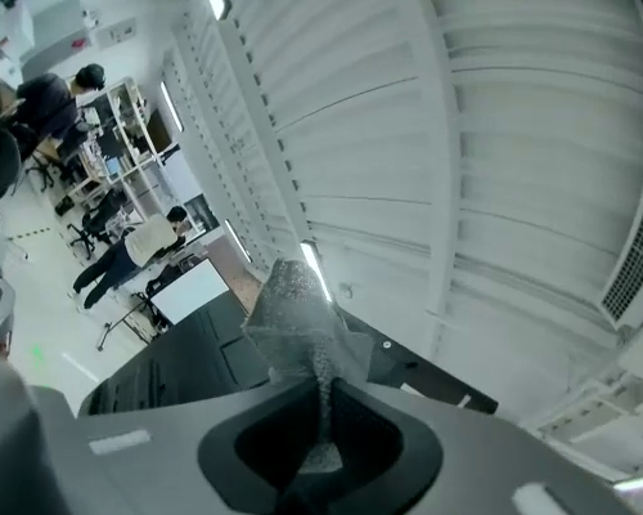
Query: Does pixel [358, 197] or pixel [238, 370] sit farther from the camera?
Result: Pixel [358, 197] is farther.
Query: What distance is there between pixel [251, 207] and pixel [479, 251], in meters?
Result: Best guess: 3.48 metres.
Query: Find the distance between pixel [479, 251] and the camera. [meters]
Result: Pixel [479, 251] sits about 1.03 metres away.
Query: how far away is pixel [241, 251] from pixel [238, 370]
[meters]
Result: approx 4.76 metres
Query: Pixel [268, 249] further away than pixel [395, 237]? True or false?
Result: true
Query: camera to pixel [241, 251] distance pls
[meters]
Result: It's about 4.71 metres away.
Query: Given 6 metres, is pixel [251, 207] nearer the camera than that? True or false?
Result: true
